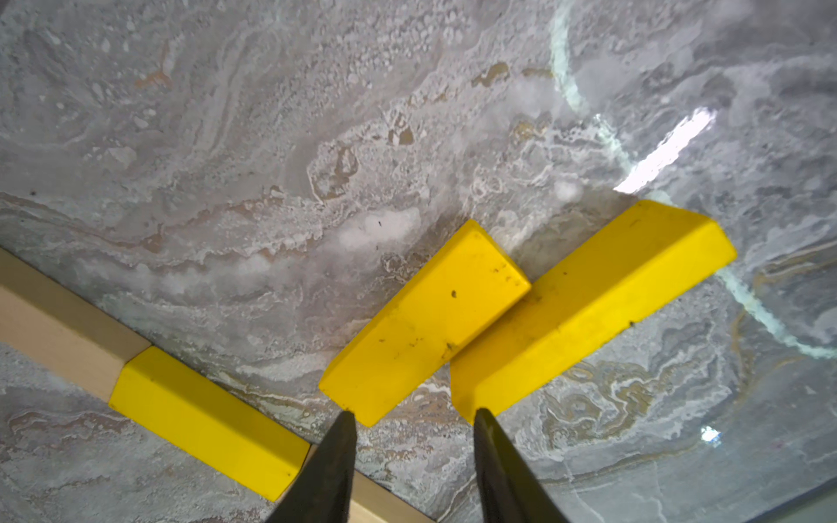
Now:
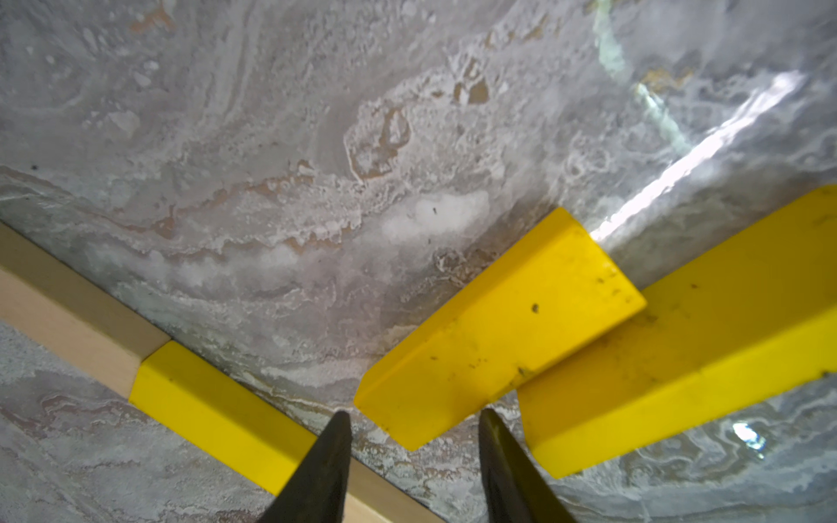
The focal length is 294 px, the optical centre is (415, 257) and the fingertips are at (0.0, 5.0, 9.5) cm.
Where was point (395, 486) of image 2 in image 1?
[360, 472]
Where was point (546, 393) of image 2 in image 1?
[469, 363]
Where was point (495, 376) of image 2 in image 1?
[430, 352]
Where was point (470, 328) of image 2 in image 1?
[408, 313]
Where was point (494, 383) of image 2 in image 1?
[429, 358]
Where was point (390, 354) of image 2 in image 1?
[350, 344]
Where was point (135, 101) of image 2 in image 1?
[133, 139]
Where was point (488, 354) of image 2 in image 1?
[423, 334]
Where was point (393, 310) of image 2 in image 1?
[351, 306]
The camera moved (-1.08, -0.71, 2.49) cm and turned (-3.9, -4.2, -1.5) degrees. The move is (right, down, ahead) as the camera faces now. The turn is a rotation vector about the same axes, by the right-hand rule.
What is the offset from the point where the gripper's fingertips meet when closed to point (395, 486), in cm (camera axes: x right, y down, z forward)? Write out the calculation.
In image 1: (360, 472)
Lens distortion: small
With the camera's turn undone = (360, 472) rotated by (3.9, 4.2, 1.5) degrees = (379, 439)
Parallax in y = 439 - 486 = -47 px
Pixels from centre = 439 - 257 = 182 px
Depth = (focal length * move down - pixels from centre * move ahead) / parallax = (294 * (-0.71) - 182 * 2.49) / (-47) = (-208.74 - 453.18) / (-47) = -661.92 / (-47) = 14.1 cm
Right of the camera: about -0.9 cm
Down from the camera: about 10.3 cm
Offset = (right, down, depth) - fingertips = (-0.9, 10.3, 14.1) - (0.0, 5.0, 9.5) = (-0.9, 5.3, 4.6) cm
Between the fingers? no
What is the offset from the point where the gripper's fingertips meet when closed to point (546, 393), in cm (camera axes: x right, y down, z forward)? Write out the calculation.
In image 1: (469, 363)
Lens distortion: small
With the camera's turn undone = (469, 363) rotated by (3.9, 4.2, 1.5) degrees = (488, 344)
Parallax in x = 488 - 546 = -58 px
Pixels from centre = 488 - 415 = 73 px
Depth = (focal length * move right - pixels from centre * move ahead) / parallax = (294 * (-1.08) - 73 * 2.49) / (-58) = (-317.52 - 181.77) / (-58) = -499.29 / (-58) = 8.6 cm
Right of the camera: about 3.9 cm
Down from the camera: about 3.8 cm
Offset = (right, down, depth) - fingertips = (3.9, 3.8, 8.6) - (0.0, 5.0, 9.5) = (3.9, -1.2, -0.9) cm
Between the fingers? maybe
